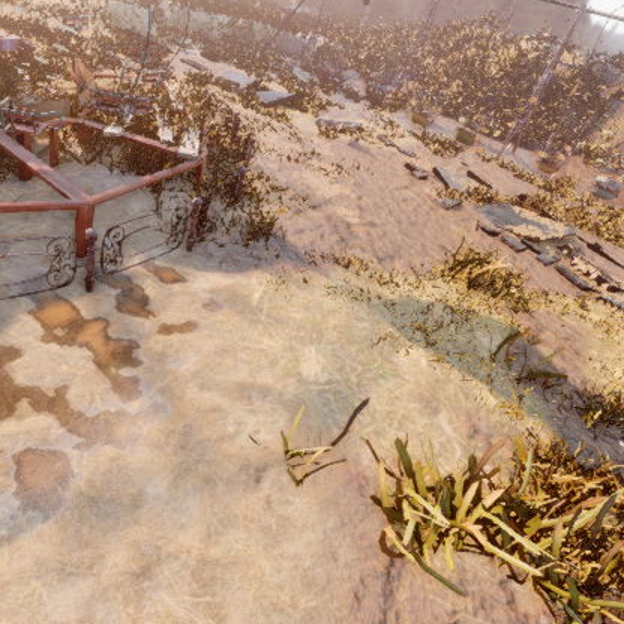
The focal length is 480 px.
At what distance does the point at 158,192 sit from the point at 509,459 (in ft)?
23.2

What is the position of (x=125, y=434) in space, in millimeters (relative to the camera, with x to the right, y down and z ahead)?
(-1948, 1248, 4930)

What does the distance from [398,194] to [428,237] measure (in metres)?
2.09

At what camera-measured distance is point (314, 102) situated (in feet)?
66.1

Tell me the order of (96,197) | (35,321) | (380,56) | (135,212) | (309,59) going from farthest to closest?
(380,56)
(309,59)
(135,212)
(96,197)
(35,321)

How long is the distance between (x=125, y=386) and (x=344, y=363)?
112 inches

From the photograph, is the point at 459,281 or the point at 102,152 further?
the point at 459,281

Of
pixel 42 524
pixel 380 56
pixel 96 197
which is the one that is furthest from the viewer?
pixel 380 56

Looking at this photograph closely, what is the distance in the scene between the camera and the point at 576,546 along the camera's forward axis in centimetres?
512

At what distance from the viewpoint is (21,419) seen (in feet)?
15.3

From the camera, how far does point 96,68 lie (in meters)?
13.9

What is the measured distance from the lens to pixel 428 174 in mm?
16213

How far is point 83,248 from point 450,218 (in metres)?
9.78

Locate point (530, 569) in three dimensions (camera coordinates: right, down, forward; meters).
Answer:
(1.74, 2.05, 4.19)

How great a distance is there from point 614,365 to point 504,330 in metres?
1.96

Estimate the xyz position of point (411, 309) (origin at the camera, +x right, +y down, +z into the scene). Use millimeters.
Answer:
(1646, -73, 8264)

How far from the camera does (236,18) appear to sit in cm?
2908

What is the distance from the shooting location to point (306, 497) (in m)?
4.87

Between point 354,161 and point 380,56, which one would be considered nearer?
point 354,161

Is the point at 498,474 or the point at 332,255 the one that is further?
the point at 332,255

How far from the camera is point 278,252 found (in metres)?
8.37

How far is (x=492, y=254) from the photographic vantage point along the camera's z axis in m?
12.0

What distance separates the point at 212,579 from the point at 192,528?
457 millimetres
